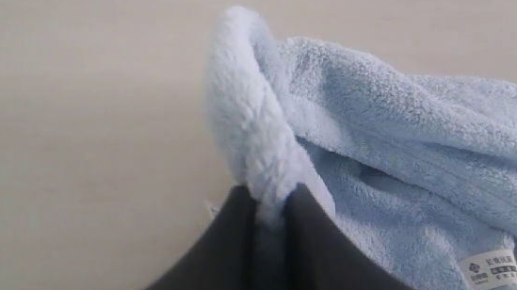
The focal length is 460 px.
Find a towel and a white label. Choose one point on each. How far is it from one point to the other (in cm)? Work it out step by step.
Towel: at (433, 169), depth: about 28.4 cm
White label: at (490, 269), depth: about 26.5 cm
Difference across the image: about 6.0 cm
Depth difference = 28.4 - 26.5 = 1.9 cm
Total distance = sqrt(difference across the image^2 + depth difference^2) = sqrt(6.0^2 + 1.9^2) = 6.3 cm
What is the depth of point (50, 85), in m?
0.309
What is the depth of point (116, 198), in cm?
26.9
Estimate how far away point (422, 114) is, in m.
0.266
